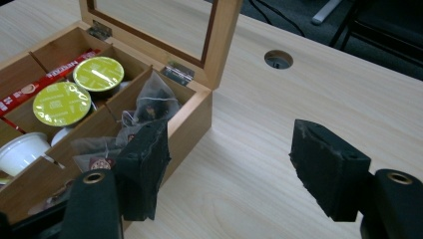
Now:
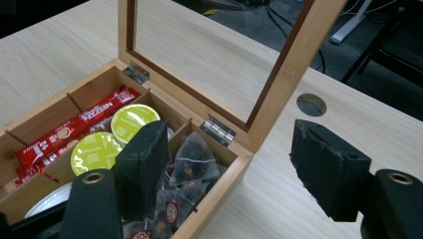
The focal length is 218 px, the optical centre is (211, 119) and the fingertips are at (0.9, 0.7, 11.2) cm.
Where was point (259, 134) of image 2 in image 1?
[214, 68]
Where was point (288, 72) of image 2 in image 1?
out of view
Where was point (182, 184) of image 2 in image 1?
[144, 124]
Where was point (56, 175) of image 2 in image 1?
[20, 125]
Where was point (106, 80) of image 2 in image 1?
[71, 42]
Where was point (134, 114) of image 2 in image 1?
[96, 64]
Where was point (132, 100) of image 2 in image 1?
[95, 55]
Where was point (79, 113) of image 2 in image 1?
[45, 73]
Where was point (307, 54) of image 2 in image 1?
out of view
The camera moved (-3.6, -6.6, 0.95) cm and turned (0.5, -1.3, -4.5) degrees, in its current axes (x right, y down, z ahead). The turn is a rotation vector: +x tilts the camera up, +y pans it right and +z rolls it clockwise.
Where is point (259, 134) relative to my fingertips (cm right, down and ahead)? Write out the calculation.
Match in image 1: (214, 68)
Lens distortion: small
Without the rotation = (214, 68) rotated by (-0.5, 1.3, 4.5) degrees = (223, 71)
Shift in y = 71 - 134 = -63 px
Pixels from centre = 71 - 119 = -48 px
Depth = (focal length · move down - pixels from centre · move ahead) / shift = (218 · (-6.6) - (-48) · 0.95) / (-63) = (-1438.8 - (-45.6)) / (-63) = -1393.2 / (-63) = 22.1 cm
Right of the camera ≈ 5.0 cm
Down from the camera ≈ 1.6 cm
From the fingertips = (right, down, depth) - fingertips = (5.0, 1.6, 22.1) - (0.9, 0.7, 11.2) = (4.1, 0.9, 10.9) cm
Would closing now pinch that exact spot? no
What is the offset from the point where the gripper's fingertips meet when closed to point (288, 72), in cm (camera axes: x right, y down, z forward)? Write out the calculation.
Match in image 1: out of view, so can't triangulate
Estimated depth ≈ 17.5 cm
Right of the camera = (x - centre x) · depth / focal length = (288 - 211) · 17.5 / 218 = 6.2 cm
Down from the camera = (y - centre y) · depth / focal length = (72 - 119) · 17.5 / 218 = -3.8 cm
From the fingertips = (right, down, depth) - fingertips = (6.2, -3.8, 17.5) - (0.9, 0.7, 11.2) = (5.3, -4.5, 6.3) cm
Would closing now pinch that exact spot? no
